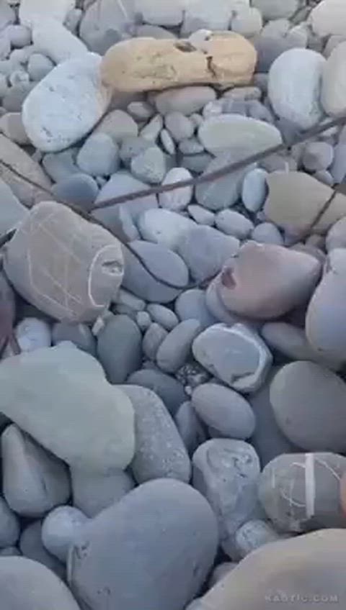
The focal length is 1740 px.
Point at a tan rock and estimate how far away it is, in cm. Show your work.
Position in the image: (179, 63)
Endpoints: (101, 67), (255, 57)
Apparent span = sqrt((255 - 101)^2 + (67 - 57)^2) = 154 px
Real span ≈ 22.5 cm
Distance = focal length * real span / apparent span = 1740 * 22.5 / 154 = 254.2 cm
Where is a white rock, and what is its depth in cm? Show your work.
Position in the image: (65, 104)
Endpoints: (34, 144), (100, 57)
Apparent span = sqrt((100 - 34)^2 + (144 - 57)^2) = 109 px
Real span ≈ 16.0 cm
Distance = focal length * real span / apparent span = 1740 * 16.0 / 109 = 255.4 cm
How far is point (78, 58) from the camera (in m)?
2.62
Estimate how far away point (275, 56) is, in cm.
263.1
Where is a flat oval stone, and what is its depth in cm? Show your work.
Position in the image: (237, 134)
Endpoints: (198, 132), (280, 136)
Apparent span = sqrt((280 - 198)^2 + (136 - 132)^2) = 82 px
Real span ≈ 11.8 cm
Distance = focal length * real span / apparent span = 1740 * 11.8 / 82 = 250.4 cm
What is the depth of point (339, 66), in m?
2.51
